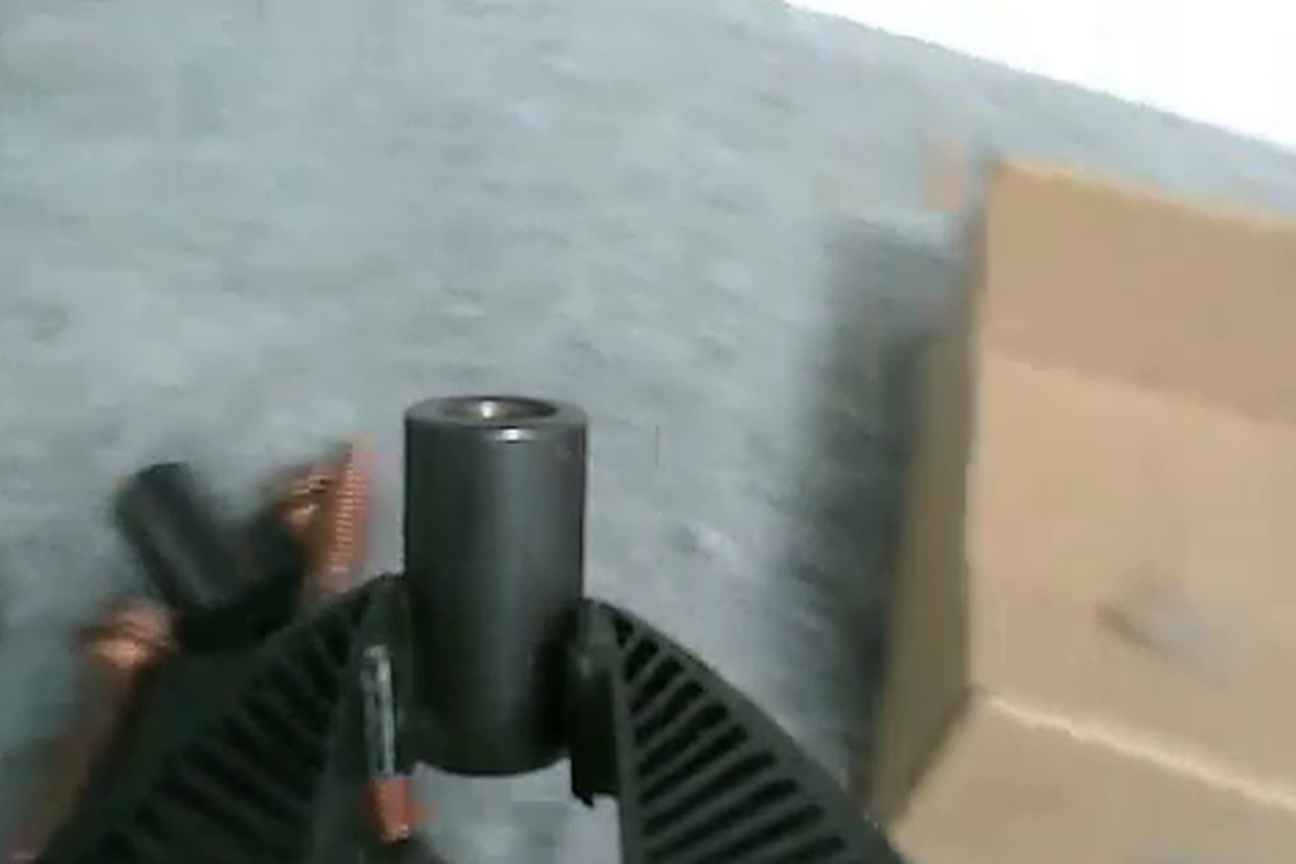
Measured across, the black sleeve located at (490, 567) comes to 2 cm.
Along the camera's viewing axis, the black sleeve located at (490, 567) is 12 cm out.
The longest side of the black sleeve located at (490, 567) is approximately 4 cm.
